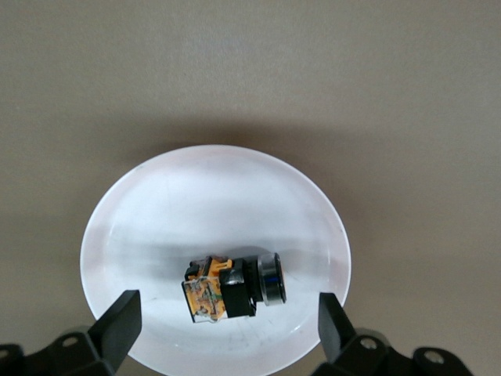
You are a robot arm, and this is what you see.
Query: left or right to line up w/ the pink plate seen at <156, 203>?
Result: Left
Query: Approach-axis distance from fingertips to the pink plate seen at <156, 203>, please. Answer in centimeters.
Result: 4.7 cm
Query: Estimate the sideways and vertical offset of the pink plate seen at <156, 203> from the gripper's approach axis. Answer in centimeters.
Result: Left by 5.3 cm / up by 4.5 cm
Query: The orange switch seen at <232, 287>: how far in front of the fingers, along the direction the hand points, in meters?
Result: 0.029 m
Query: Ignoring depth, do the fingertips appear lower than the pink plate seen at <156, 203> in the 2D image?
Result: Yes
